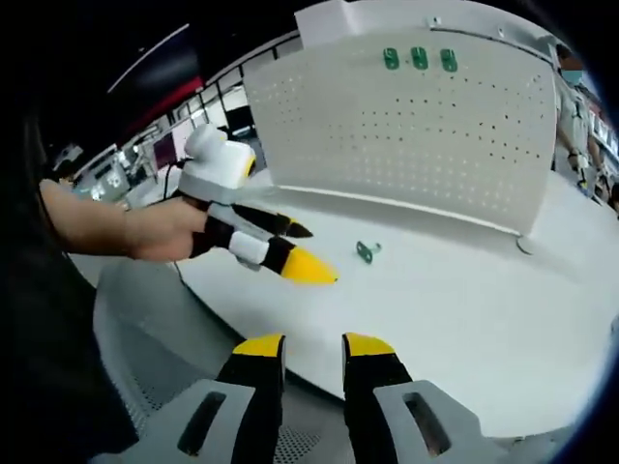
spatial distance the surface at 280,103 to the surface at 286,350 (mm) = 514
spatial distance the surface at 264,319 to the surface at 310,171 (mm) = 385
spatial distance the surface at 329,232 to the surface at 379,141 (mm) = 212
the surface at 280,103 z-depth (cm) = 42.1
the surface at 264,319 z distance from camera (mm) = 274
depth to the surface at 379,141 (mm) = 361
